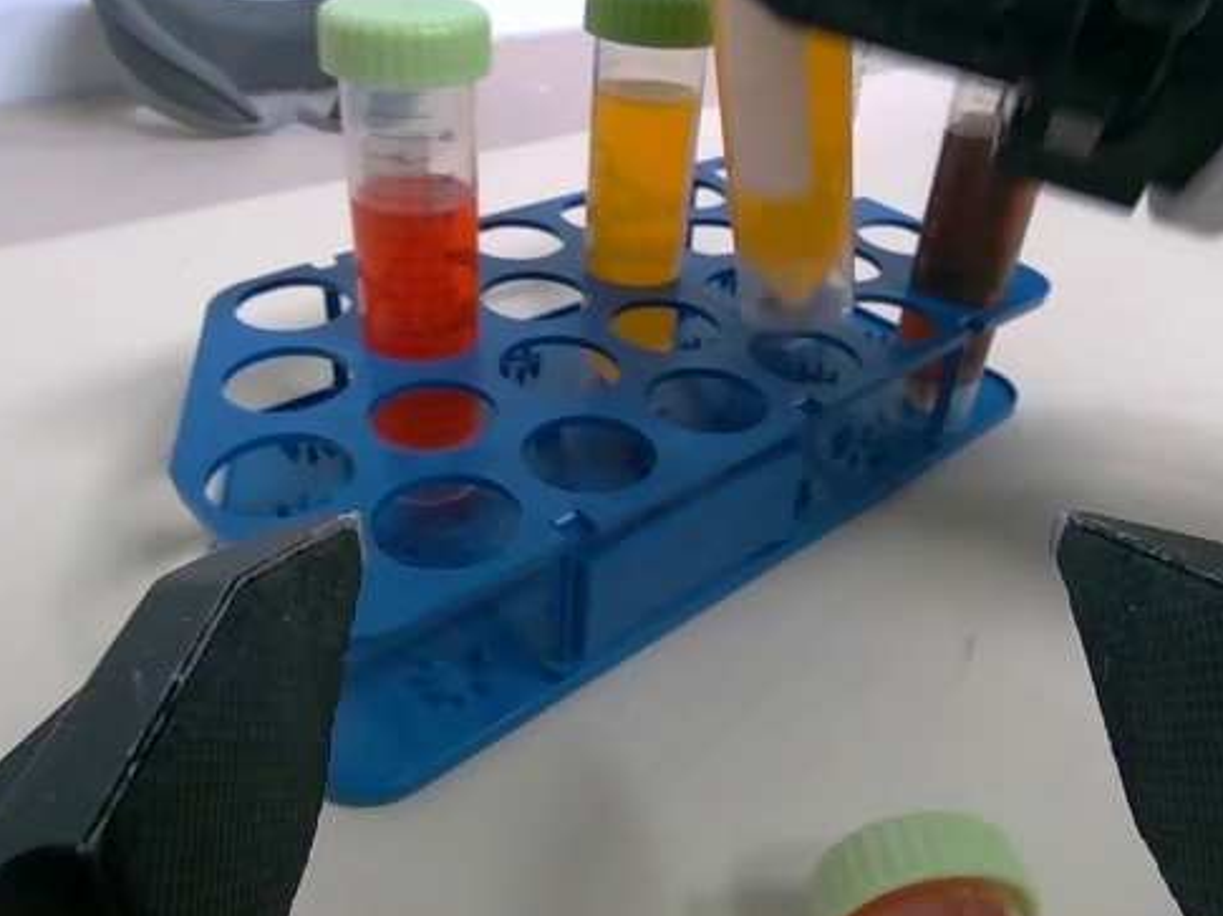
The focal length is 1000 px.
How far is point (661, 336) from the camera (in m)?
0.280
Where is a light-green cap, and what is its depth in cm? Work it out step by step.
Pixel: (387, 36)
Endpoints: (318, 39), (490, 39)
Span in the image = 490 - 318 = 172 px
Real span ~ 3.5 cm
Depth = focal length * real span / span in the image = 1000 * 3.5 / 172 = 20.3 cm
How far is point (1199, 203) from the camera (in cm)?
17.8
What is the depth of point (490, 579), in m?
0.184
